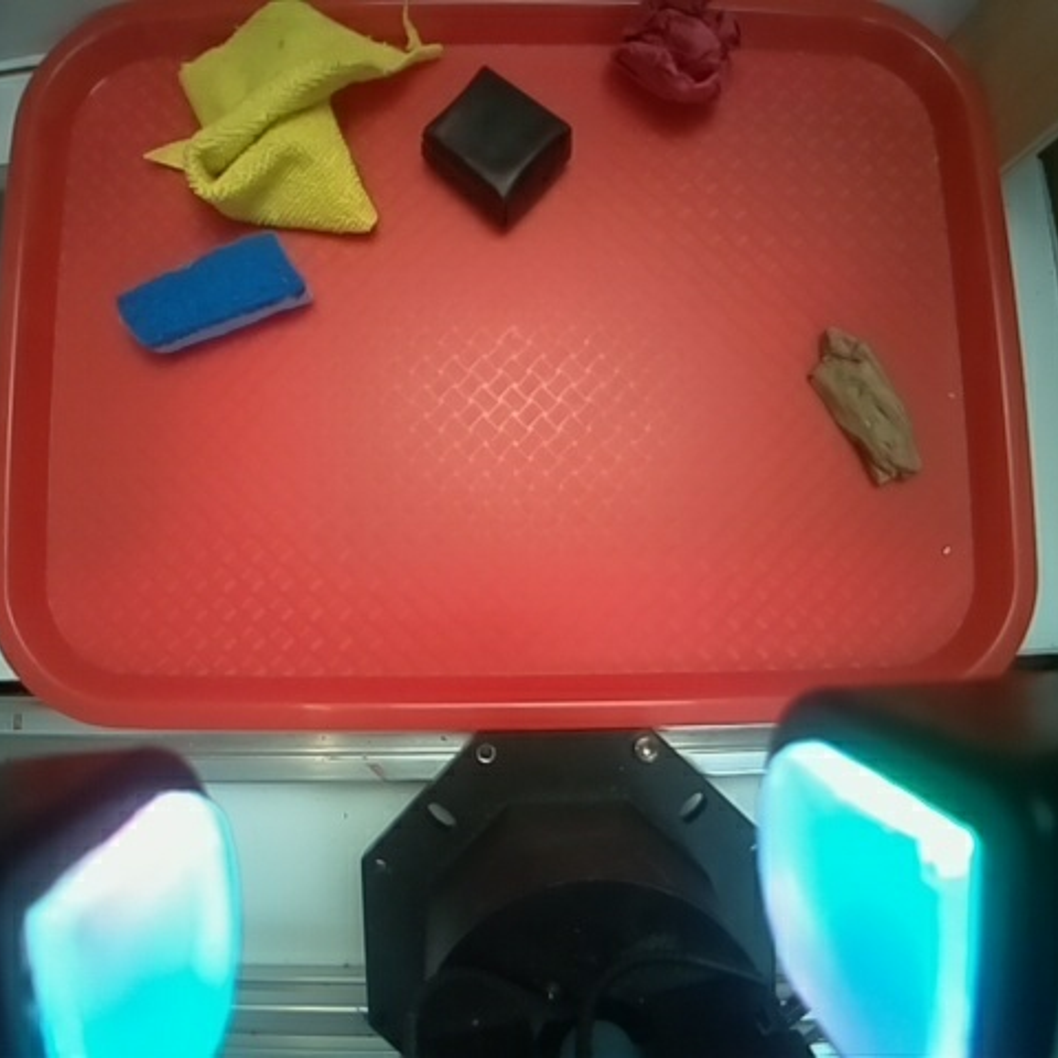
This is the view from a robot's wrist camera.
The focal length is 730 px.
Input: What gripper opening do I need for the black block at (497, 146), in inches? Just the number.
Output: 1.9
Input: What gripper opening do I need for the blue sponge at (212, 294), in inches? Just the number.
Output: 1.2
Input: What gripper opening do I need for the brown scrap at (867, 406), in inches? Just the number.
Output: 1.0
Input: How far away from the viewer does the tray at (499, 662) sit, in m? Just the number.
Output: 0.277
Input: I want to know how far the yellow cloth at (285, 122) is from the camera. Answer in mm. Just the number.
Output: 263
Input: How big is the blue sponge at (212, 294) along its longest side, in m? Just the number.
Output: 0.067
